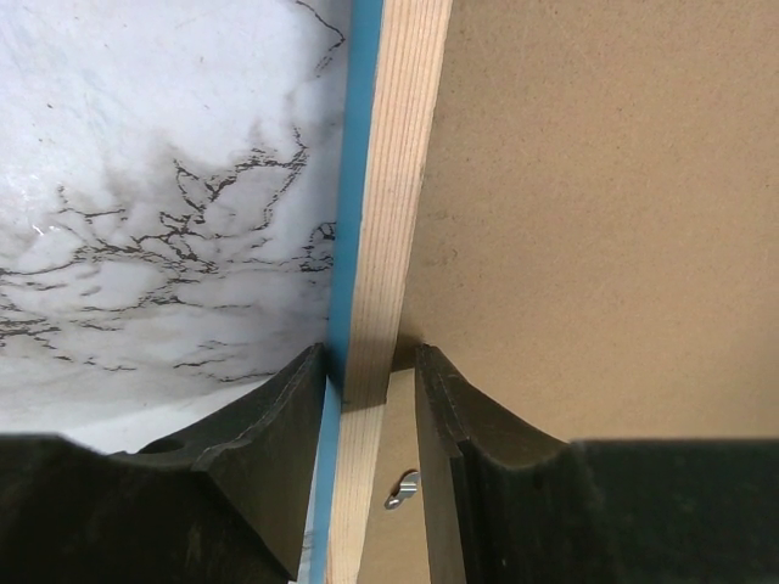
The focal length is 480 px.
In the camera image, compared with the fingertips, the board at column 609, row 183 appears higher.
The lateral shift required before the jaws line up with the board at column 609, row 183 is 3.1 inches right.
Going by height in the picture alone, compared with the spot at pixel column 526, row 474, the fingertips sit higher.
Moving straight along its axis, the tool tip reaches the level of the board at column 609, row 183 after 1.9 inches.
